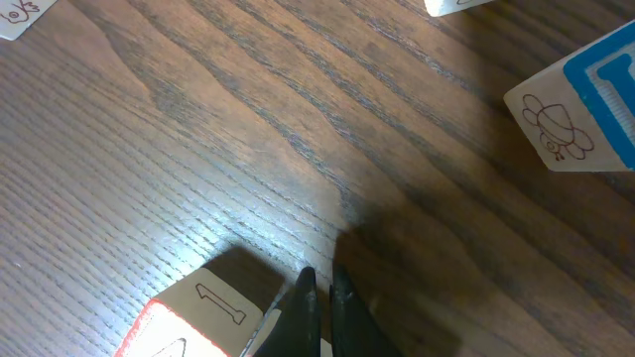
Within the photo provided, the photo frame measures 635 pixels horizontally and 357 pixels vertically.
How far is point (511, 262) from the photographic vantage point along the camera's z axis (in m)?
0.106

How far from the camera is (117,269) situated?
12.2cm

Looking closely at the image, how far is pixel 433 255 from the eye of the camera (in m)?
0.108

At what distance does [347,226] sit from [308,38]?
67 millimetres

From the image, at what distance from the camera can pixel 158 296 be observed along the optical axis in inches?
3.56

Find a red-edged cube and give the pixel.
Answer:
(199,307)

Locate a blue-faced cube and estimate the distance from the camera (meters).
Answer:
[580, 99], 0.075 meters

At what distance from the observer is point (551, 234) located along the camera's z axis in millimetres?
104

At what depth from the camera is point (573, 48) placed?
10.3 cm

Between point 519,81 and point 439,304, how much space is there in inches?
3.10

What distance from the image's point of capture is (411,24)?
109mm

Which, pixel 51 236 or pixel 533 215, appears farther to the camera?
pixel 51 236

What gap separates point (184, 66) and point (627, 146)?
0.435 ft

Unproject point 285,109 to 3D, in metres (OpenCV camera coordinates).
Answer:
(-0.010, -0.024, 0.114)

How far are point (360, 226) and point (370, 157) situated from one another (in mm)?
24

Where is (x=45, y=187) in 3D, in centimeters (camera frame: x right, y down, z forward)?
(-10.6, 0.4, 12.5)

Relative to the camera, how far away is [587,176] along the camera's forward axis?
0.337ft
